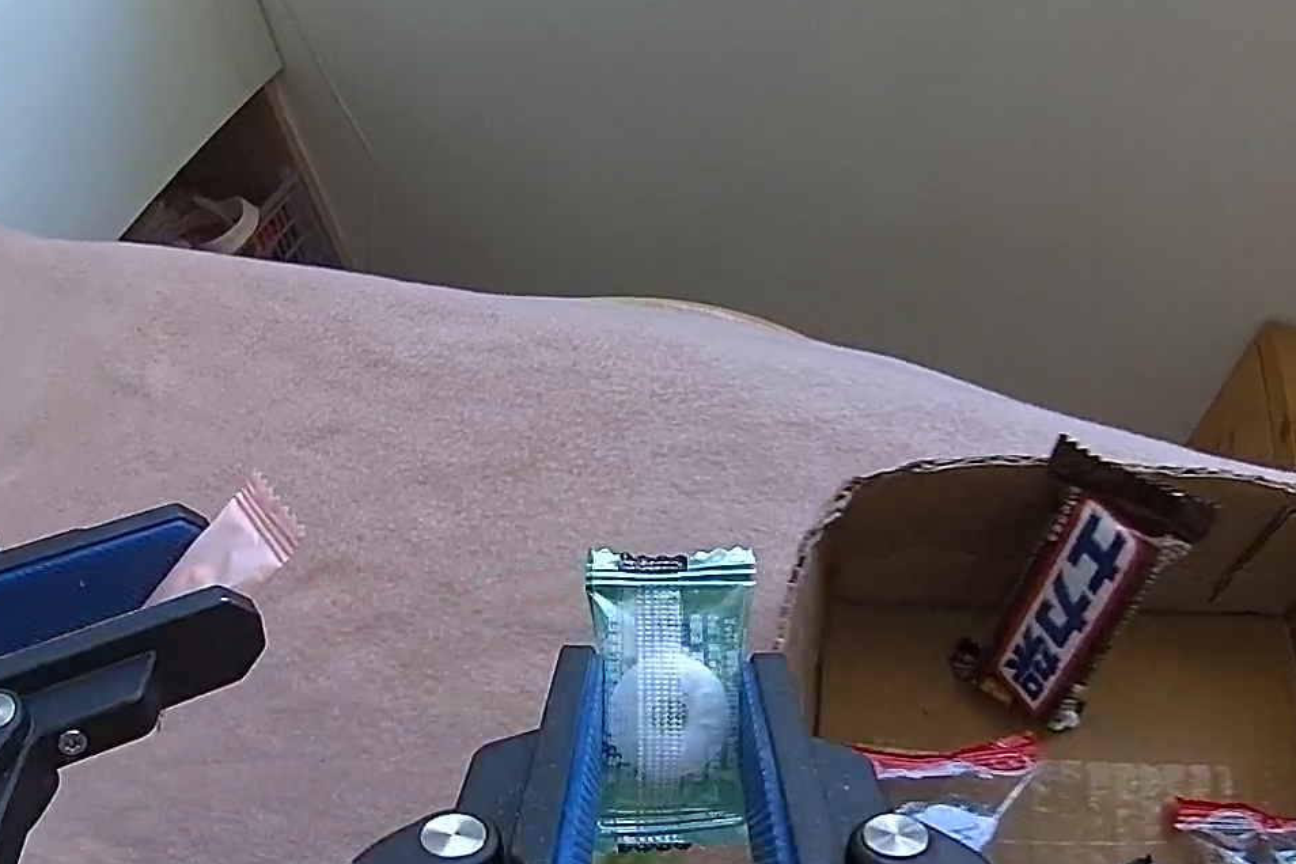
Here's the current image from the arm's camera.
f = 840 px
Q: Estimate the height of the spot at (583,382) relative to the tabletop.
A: It's 0.0 cm up.
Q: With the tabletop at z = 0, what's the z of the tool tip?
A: The drop is 9.1 cm.
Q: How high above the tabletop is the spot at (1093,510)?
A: Its height is 6.7 cm.
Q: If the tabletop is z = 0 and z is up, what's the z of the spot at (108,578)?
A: Its height is 11.2 cm.
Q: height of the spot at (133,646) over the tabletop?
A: Its height is 12.2 cm.
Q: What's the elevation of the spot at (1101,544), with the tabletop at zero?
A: Its height is 6.3 cm.
